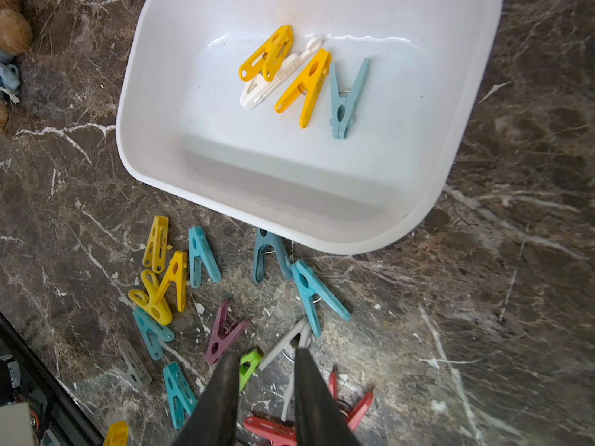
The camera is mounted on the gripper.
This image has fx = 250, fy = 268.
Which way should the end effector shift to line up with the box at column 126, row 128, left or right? left
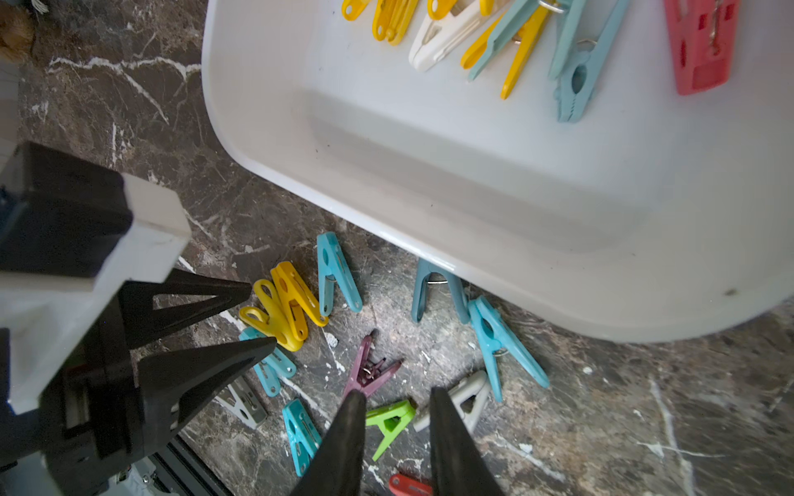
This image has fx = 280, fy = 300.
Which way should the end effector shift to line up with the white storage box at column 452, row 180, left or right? right
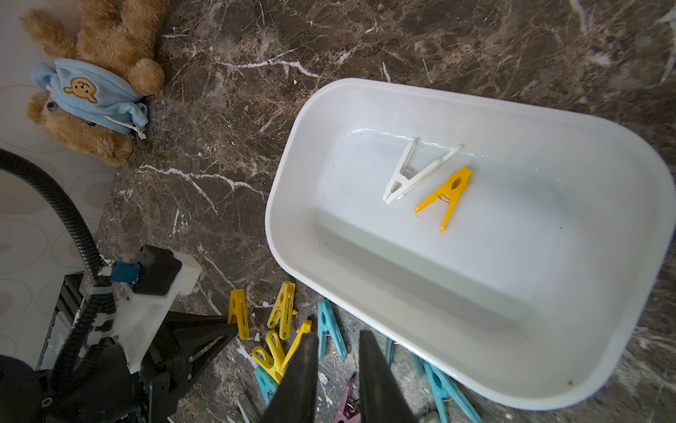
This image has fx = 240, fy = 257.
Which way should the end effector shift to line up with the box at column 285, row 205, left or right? left
